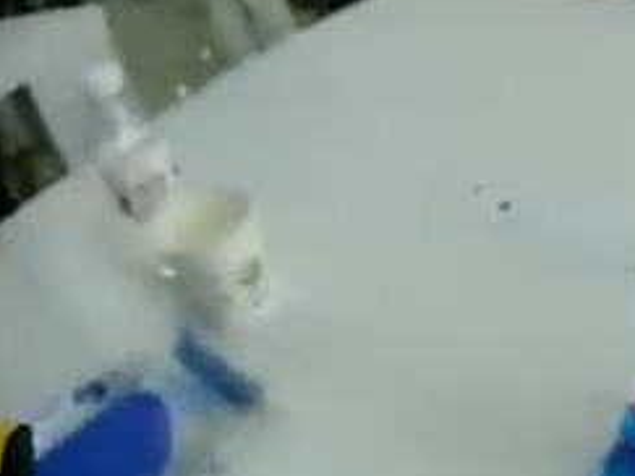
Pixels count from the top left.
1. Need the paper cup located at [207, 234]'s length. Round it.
I'd guess 9 centimeters.
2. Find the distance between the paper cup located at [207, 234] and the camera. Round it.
That's 36 centimeters.
